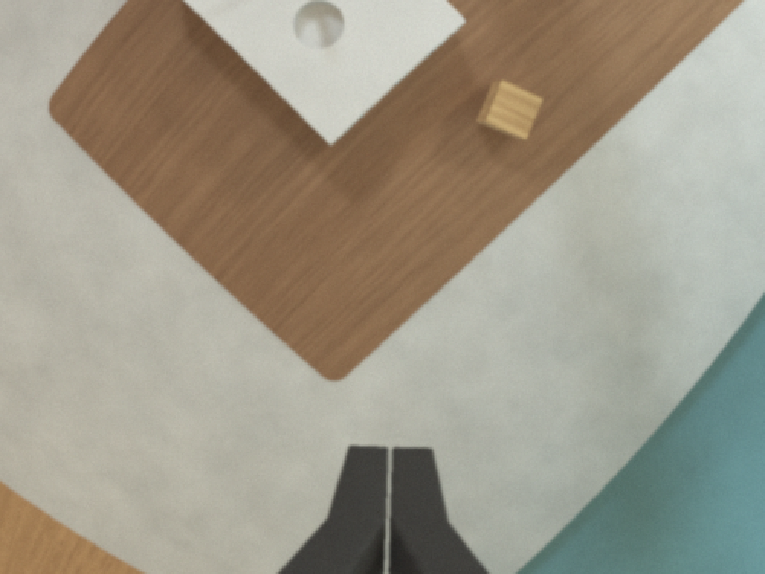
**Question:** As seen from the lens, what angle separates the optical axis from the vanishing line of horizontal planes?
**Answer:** 73°

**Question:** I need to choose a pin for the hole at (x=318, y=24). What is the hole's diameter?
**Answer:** 0.03 m

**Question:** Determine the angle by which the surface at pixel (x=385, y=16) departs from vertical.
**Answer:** 90°

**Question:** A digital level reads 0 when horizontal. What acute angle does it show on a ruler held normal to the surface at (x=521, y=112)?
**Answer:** 90°

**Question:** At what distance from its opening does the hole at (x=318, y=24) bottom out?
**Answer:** 0.01 m

